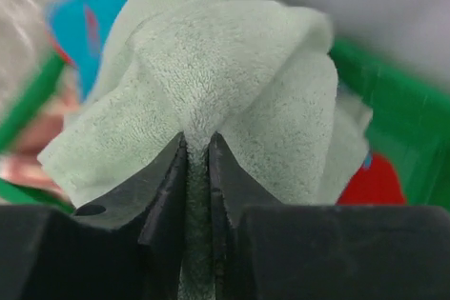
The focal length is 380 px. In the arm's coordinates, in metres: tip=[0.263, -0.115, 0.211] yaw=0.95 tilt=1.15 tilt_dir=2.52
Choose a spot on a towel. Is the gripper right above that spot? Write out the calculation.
Towel: pixel (203, 60)
Spot straight below the gripper: (199, 143)
Offset right in the picture ≈ 0.002 m
Offset up in the picture ≈ 0.032 m
Picture right, in the arm's axes = (cos(yaw), sin(yaw)) = (cos(0.95), sin(0.95)) = (0.582, 0.813)
Picture up, in the arm's axes = (-sin(yaw), cos(yaw)) = (-0.813, 0.582)
Move = offset right · picture right + offset up · picture up = 0.002 · (0.582, 0.813) + 0.032 · (-0.813, 0.582) = (-0.025, 0.020) m
Goal = tip + move = (0.263, -0.115) + (-0.025, 0.020) = (0.238, -0.095) m
Distance to move = √((-0.025)² + 0.020²) = 0.032 m
Lined up (within 0.02 m)? 0.032 ≥ 0.02, so no
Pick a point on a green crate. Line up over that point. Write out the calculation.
Green crate: pixel (445, 147)
Spot straight below the gripper: (199, 143)
Offset right in the picture ≈ 0.229 m
Offset up in the picture ≈ 0.030 m
Picture right, in the arm's axes = (cos(yaw), sin(yaw)) = (cos(0.95), sin(0.95)) = (0.582, 0.813)
Picture up, in the arm's axes = (-sin(yaw), cos(yaw)) = (-0.813, 0.582)
Move = offset right · picture right + offset up · picture up = 0.229 · (0.582, 0.813) + 0.030 · (-0.813, 0.582) = (0.109, 0.204) m
Goal = tip + move = (0.263, -0.115) + (0.109, 0.204) = (0.372, 0.089) m
Distance to move = √(0.109² + 0.204²) = 0.231 m
Already lined up (within 0.02 m)? 0.231 ≥ 0.02, so no
